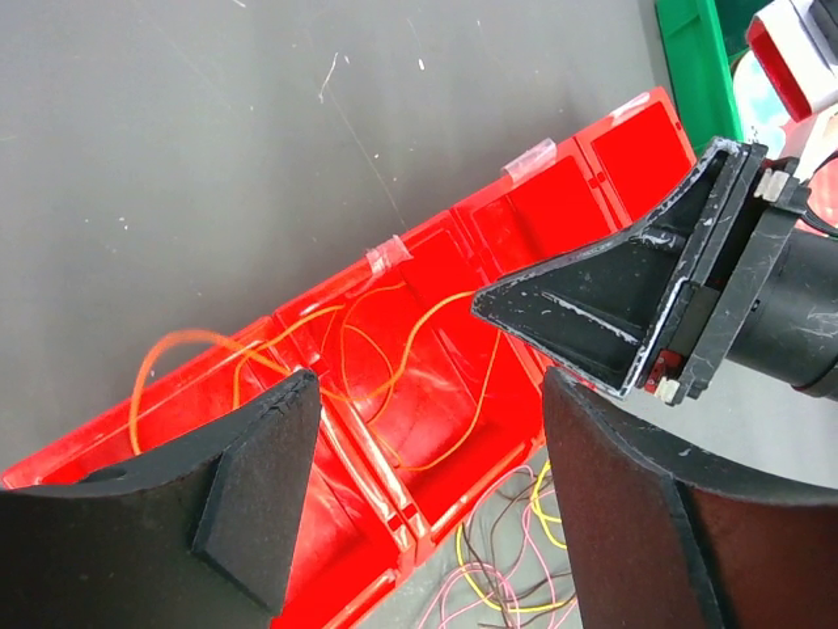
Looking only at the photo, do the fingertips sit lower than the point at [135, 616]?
No.

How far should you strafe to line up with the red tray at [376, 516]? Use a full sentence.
The side-to-side move that centers the gripper on the red tray is 26 mm left.

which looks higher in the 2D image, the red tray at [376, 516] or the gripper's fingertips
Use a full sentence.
The gripper's fingertips are higher in the 2D image.

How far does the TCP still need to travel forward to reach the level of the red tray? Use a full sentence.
Depth-wise, along the approach, the red tray lies in front of the fingers by 8 mm.

